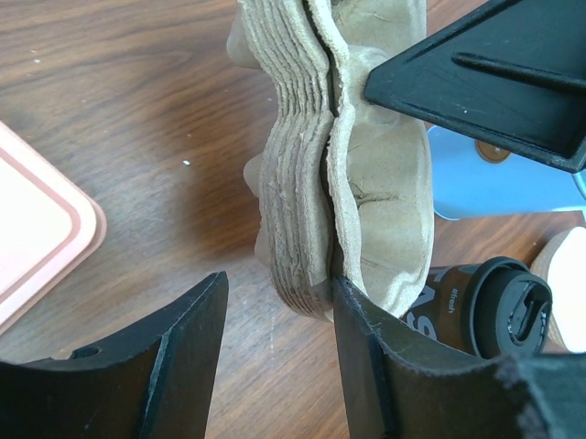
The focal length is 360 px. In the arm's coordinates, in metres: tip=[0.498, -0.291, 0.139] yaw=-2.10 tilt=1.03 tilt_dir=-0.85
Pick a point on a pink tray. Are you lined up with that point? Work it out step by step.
Pink tray: at (51, 224)
Going straight down, the gripper lands at: (273, 280)
Error right in the picture: about -0.091 m
Error up in the picture: about 0.028 m
Picture right, in the arm's axes = (cos(yaw), sin(yaw)) = (cos(-2.10), sin(-2.10)) = (-0.505, -0.863)
Picture up, in the arm's axes = (-sin(yaw), cos(yaw)) = (0.863, -0.505)
Move = error right * picture right + error up * picture up = -0.091 * (-0.505, -0.863) + 0.028 * (0.863, -0.505) = (0.070, 0.064) m
Goal = tip + move = (0.498, -0.291) + (0.070, 0.064) = (0.568, -0.227) m
Distance to move = sqrt(0.070^2 + 0.064^2) = 0.095 m
Lined up (within 0.02 m)? 0.095 >= 0.02, so no
